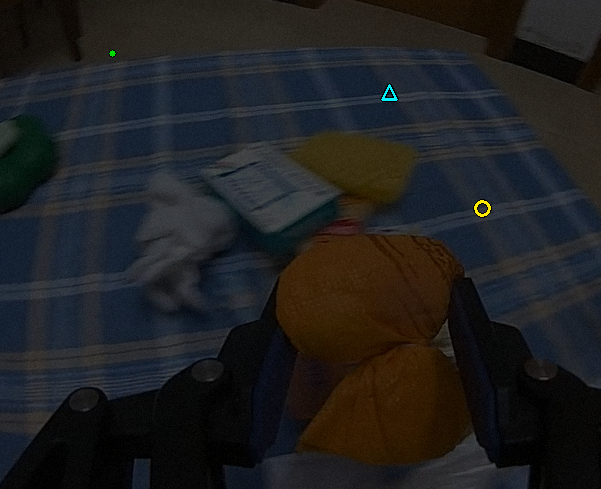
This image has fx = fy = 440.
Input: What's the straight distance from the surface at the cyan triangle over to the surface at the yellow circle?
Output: 6.2 inches
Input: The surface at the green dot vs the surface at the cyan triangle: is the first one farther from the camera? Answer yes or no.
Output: yes
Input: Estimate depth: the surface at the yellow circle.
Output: 11.8 inches
